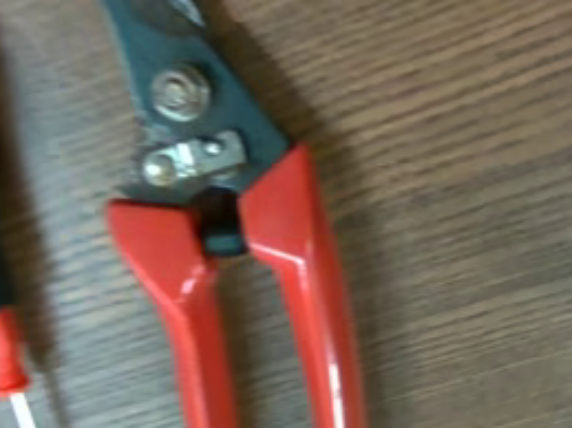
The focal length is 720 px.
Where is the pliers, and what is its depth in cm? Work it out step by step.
Location: (221, 201)
Opposite edges: (110, 234), (315, 178)
Span in the image = sqrt((315 - 110)**2 + (234 - 178)**2) = 213 px
Actual span ~ 5.0 cm
Depth = focal length * actual span / span in the image = 720 * 5.0 / 213 = 16.9 cm
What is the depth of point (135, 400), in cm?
19.5
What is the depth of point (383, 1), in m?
0.160
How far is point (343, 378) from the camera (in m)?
0.172
